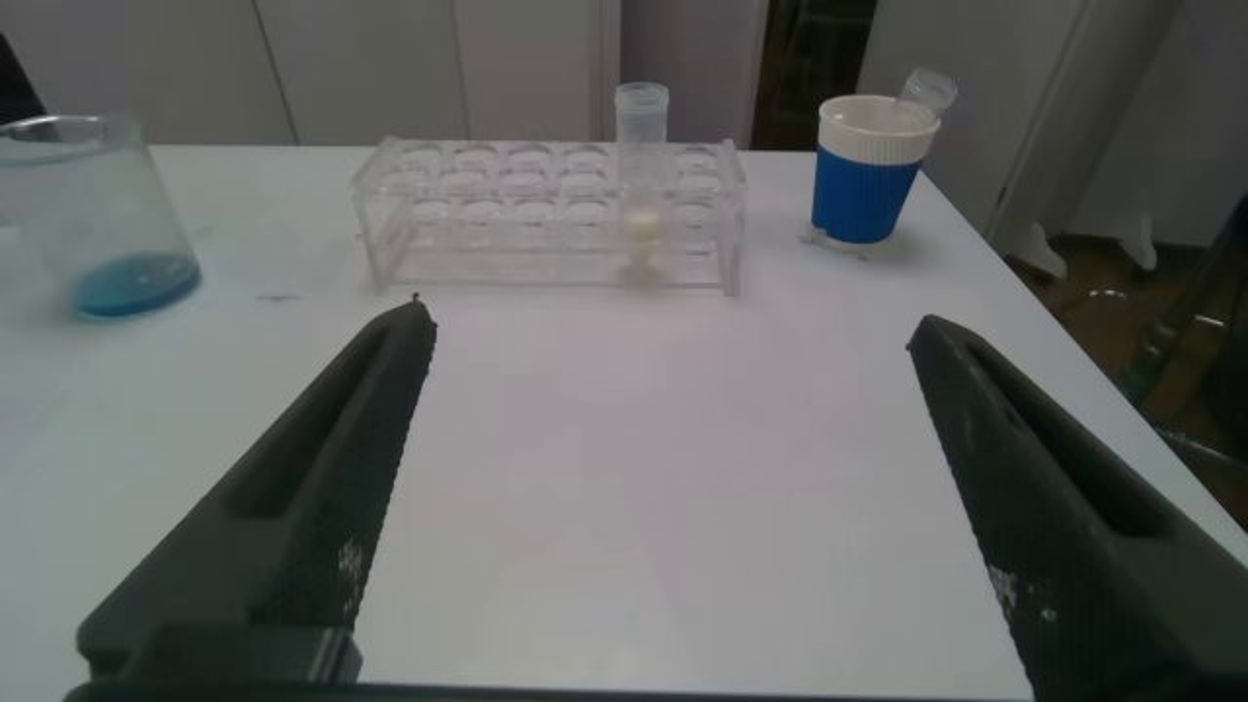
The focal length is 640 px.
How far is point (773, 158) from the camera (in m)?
0.58
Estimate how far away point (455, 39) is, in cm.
124.6
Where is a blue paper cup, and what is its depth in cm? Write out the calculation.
Position in the image: (855, 153)
Opposite edges: (870, 244), (881, 96)
Span in the image = √((881 − 870)² + (244 − 96)²) = 148 px
Actual span ≈ 10.3 cm
Depth = focal length × actual span ÷ span in the image = 640 × 10.3 ÷ 148 = 44.5 cm
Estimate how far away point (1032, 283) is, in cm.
168.5
